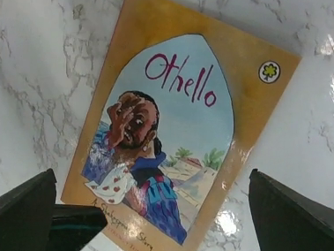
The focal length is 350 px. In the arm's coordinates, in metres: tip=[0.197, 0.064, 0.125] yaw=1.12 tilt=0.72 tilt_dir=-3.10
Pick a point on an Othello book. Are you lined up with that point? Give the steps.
Othello book: at (166, 140)
Where the gripper would land, going straight down: (208, 127)
Offset right in the image ≈ -0.032 m
Offset up in the image ≈ -0.013 m
Image right, in the arm's axes = (cos(yaw), sin(yaw)) = (cos(1.12), sin(1.12)) = (0.436, 0.900)
Image up, in the arm's axes = (-sin(yaw), cos(yaw)) = (-0.900, 0.436)
Move = offset right × image right + offset up × image up = -0.032 × (0.436, 0.900) + (-0.013) × (-0.900, 0.436) = (-0.002, -0.034) m
Target = tip + move = (0.197, 0.064) + (-0.002, -0.034) = (0.195, 0.030) m
Distance to move = √((-0.002)² + (-0.034)²) = 0.034 m
Lined up (within 0.02 m)? 0.034 ≥ 0.02, so no
